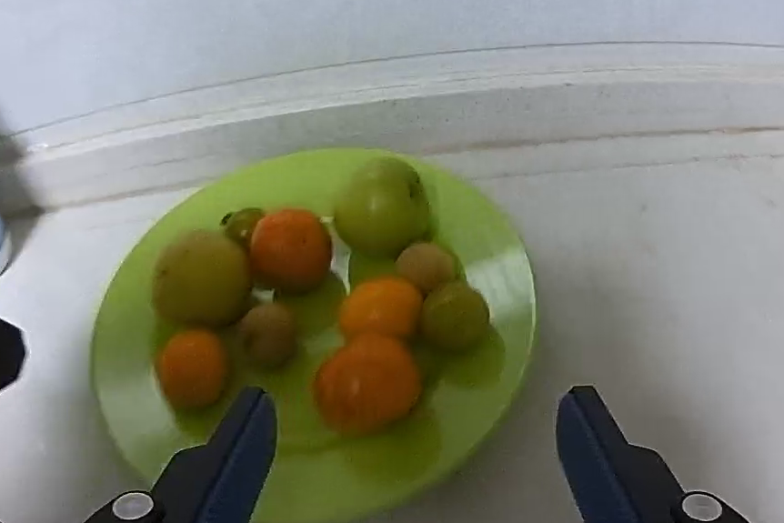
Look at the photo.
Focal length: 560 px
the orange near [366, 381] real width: 4.2 cm
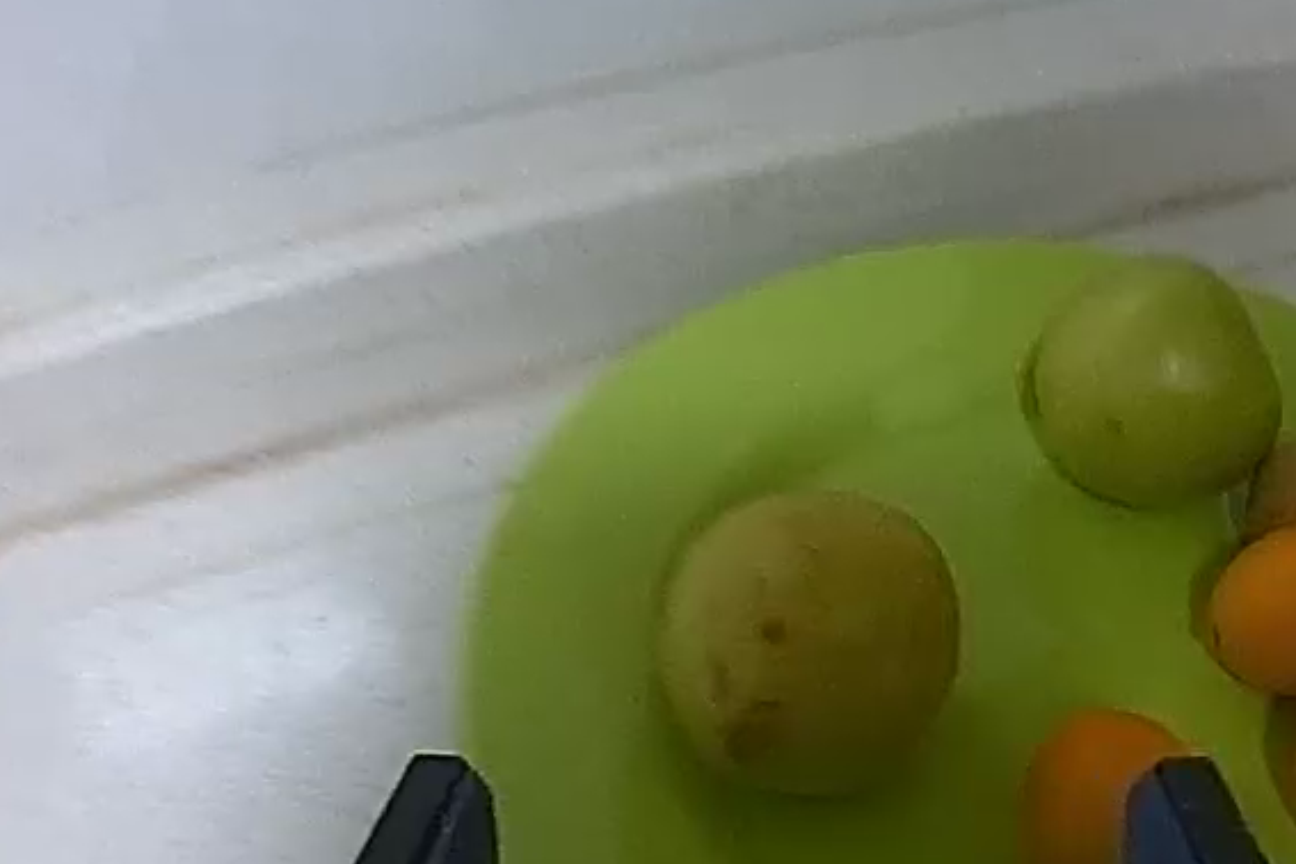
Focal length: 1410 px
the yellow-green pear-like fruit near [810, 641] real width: 4.9 cm
